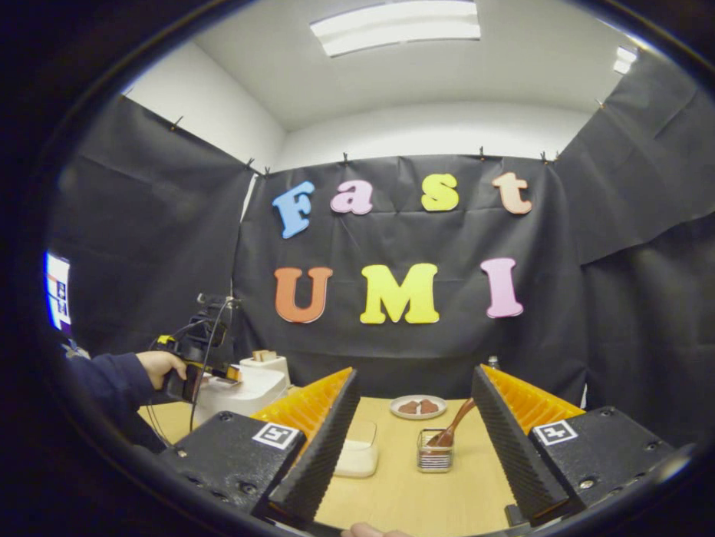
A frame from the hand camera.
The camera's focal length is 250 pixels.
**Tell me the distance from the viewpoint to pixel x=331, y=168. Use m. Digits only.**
1.346

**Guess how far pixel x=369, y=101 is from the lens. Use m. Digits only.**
1.936

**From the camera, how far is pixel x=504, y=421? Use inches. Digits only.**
2.9

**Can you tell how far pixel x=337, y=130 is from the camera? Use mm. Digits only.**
2056

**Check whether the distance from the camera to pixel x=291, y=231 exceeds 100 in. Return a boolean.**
false

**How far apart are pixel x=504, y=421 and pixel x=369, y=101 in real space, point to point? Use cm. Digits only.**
271.3

